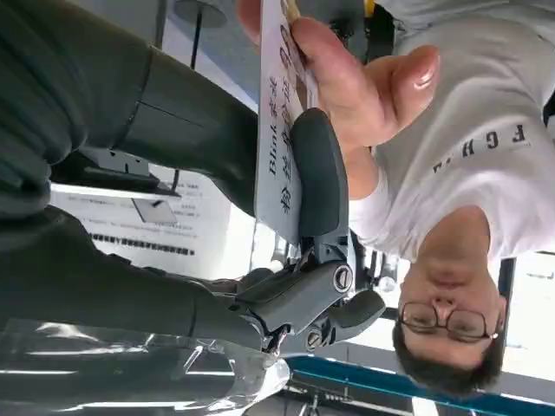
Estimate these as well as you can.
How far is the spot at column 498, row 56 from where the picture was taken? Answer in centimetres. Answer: 70 centimetres.
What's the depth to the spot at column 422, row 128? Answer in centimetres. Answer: 75 centimetres.
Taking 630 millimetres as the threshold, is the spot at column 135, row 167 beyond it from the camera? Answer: Yes.
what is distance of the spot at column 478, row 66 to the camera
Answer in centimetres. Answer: 70 centimetres.
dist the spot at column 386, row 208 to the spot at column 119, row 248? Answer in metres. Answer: 4.96 metres.
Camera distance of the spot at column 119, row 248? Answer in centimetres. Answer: 513 centimetres.
